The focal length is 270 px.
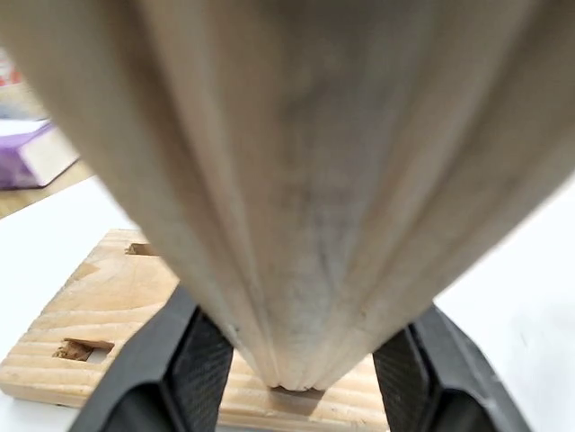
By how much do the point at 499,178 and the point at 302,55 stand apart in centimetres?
3.0

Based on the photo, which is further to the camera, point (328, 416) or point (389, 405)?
point (328, 416)

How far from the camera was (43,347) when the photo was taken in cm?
13.8

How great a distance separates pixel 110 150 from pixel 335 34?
0.030 meters

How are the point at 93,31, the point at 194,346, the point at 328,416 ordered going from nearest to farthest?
the point at 93,31, the point at 194,346, the point at 328,416

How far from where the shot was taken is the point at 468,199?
0.128 ft

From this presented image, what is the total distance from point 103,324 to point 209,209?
137 mm

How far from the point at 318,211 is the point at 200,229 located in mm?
19

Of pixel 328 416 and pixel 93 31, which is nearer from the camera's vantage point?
pixel 93 31

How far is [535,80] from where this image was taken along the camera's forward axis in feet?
0.103

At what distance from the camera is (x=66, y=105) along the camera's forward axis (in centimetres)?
3.2

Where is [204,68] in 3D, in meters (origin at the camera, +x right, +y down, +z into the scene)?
(-0.011, -0.019, 0.031)

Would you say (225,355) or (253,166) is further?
(225,355)

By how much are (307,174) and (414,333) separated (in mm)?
46

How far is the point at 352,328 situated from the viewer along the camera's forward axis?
6.3cm

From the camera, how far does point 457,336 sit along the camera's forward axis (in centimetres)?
6.2

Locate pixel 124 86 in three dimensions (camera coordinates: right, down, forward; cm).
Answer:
(-2.0, -1.7, 3.1)

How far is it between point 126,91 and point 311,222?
1.14 inches

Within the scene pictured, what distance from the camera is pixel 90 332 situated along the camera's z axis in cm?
13.6

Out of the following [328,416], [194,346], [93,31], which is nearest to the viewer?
[93,31]

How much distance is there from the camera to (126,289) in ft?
0.507

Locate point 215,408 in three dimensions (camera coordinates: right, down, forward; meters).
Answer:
(-0.021, 0.045, 0.071)

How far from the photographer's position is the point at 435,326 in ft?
0.207
